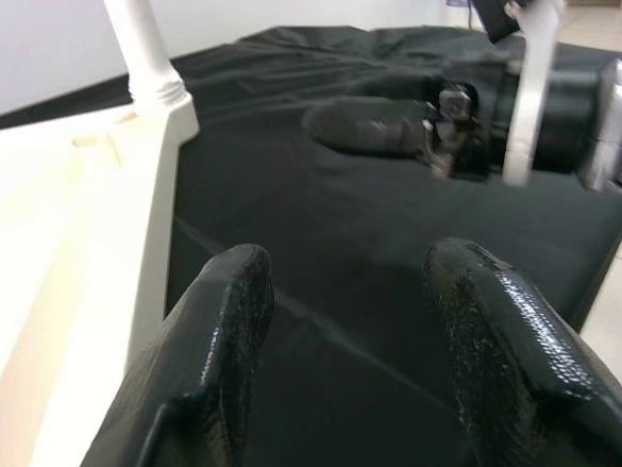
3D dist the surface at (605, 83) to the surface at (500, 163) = 4.9 centimetres
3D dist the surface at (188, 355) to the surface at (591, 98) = 19.2 centimetres
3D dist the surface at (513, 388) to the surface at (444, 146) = 14.6 centimetres
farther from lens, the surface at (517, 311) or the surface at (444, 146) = The surface at (444, 146)
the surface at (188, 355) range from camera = 6.0 centimetres
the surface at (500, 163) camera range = 19.1 centimetres
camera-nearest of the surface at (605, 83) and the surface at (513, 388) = The surface at (513, 388)
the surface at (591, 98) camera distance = 17.7 centimetres
